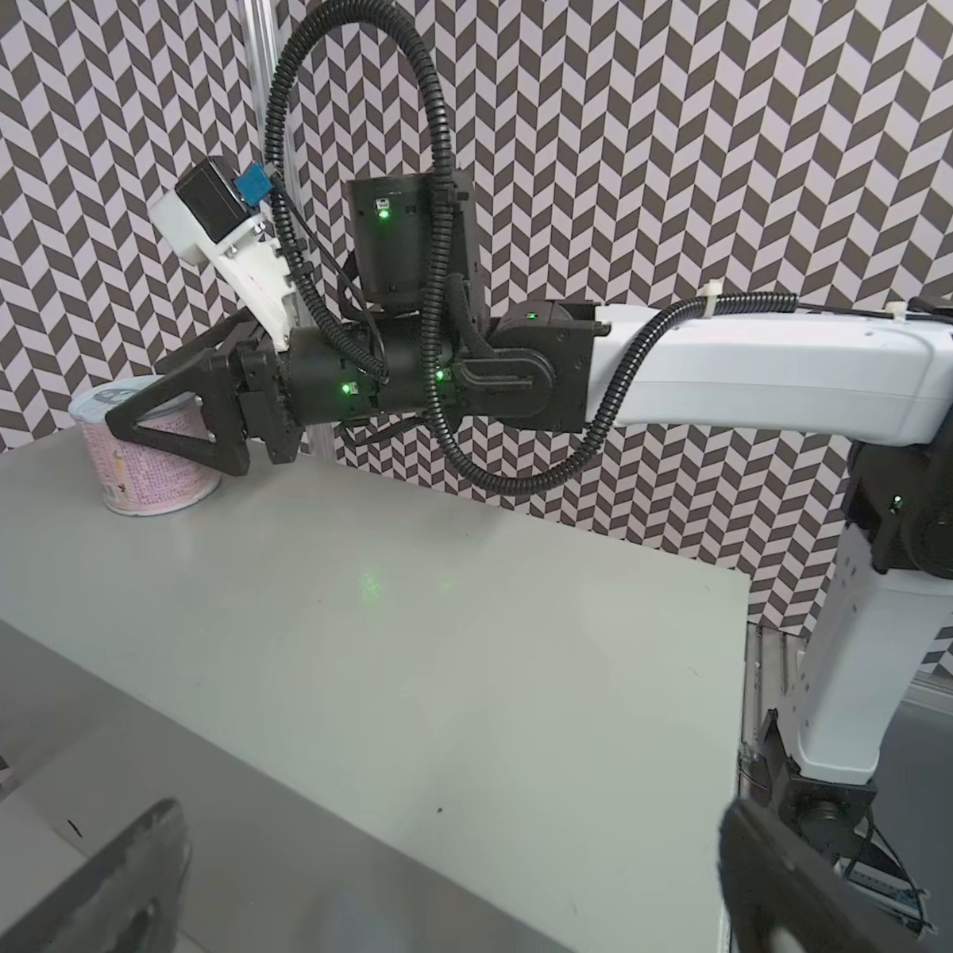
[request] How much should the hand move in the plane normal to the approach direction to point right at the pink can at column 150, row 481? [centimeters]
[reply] 18.3 centimeters to the left; 4.6 centimeters down.
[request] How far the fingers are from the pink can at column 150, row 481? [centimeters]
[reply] Approximately 31.7 centimeters.
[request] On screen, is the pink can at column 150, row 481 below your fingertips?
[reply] No.
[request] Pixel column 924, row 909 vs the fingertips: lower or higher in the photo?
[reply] Lower.
